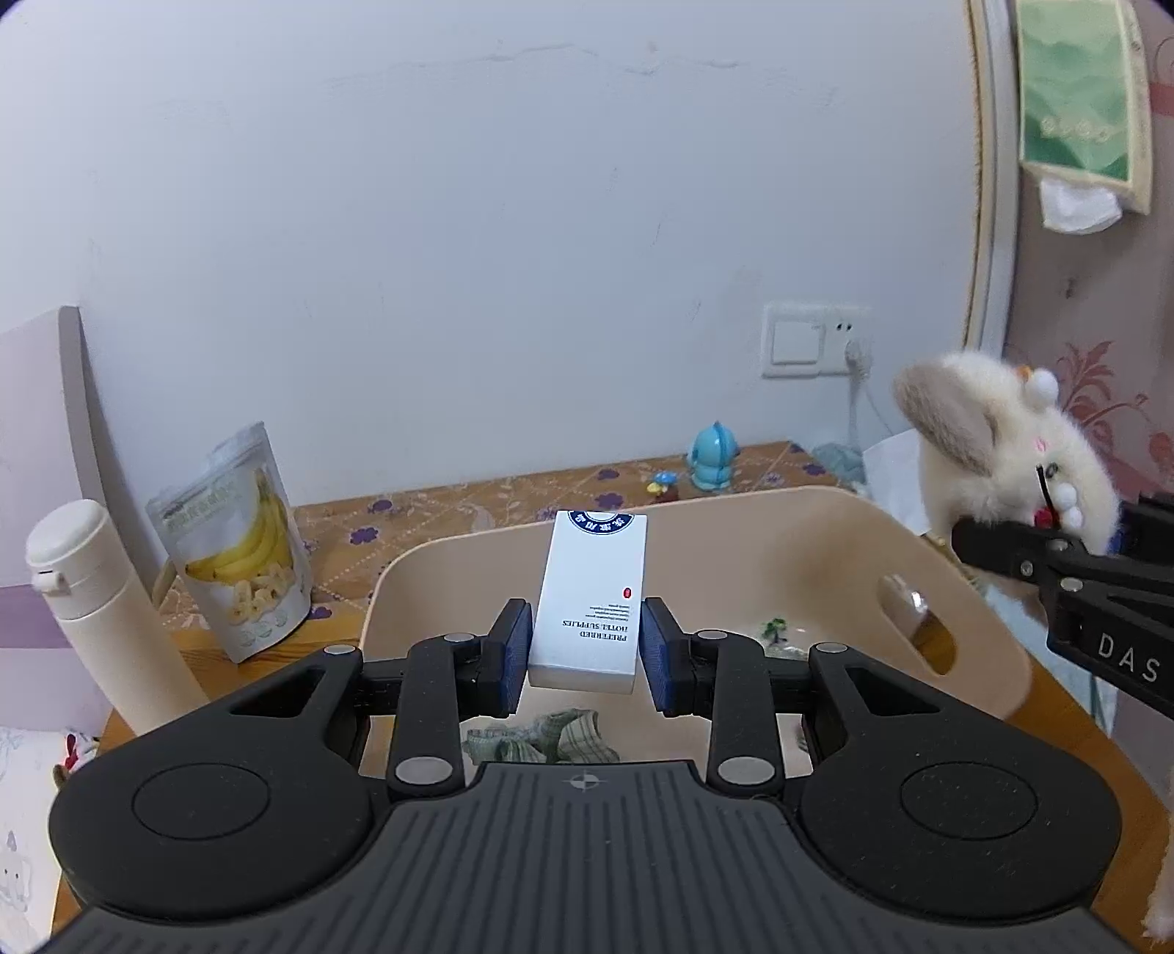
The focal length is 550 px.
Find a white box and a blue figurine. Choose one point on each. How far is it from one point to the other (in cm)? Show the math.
White box: at (591, 602), depth ≈ 14.3 cm
Blue figurine: at (712, 456), depth ≈ 54.2 cm
Gap in the image plane ≈ 13.9 cm
Depth gap = 54.2 - 14.3 = 39.9 cm
Total distance = sqrt(gap in the image plane^2 + depth gap^2) = sqrt(13.9^2 + 39.9^2) = 42.3 cm
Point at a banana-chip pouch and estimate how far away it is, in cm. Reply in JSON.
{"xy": [235, 544], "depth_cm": 33.9}
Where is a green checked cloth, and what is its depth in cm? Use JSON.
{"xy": [544, 738], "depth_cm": 24.9}
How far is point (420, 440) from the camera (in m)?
0.56
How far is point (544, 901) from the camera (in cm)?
4.1
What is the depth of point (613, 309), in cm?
54.7
